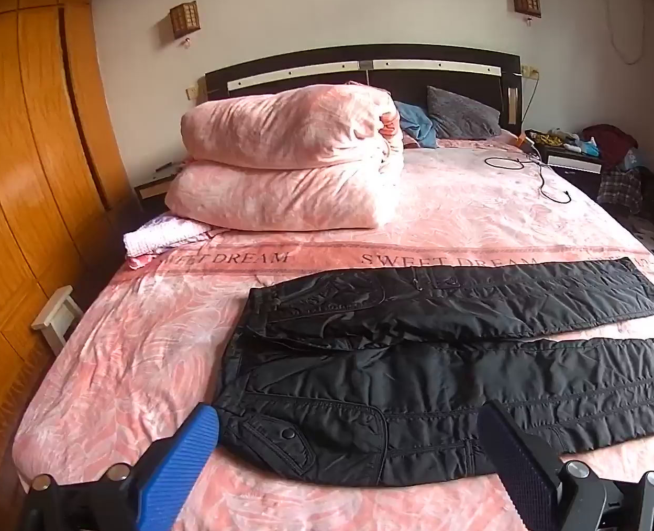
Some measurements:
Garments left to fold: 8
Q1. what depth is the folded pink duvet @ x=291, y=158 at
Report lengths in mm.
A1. 786

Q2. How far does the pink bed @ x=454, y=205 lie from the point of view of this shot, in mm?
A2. 906

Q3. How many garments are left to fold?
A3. There are 8 garments left to fold.

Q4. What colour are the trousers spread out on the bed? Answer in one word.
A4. Black

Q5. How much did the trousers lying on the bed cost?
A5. Can't tell from the photo

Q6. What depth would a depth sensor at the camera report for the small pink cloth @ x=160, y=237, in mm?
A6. 871

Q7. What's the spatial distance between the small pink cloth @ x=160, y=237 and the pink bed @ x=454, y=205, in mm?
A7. 883

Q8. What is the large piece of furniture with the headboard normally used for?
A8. Sleeping on

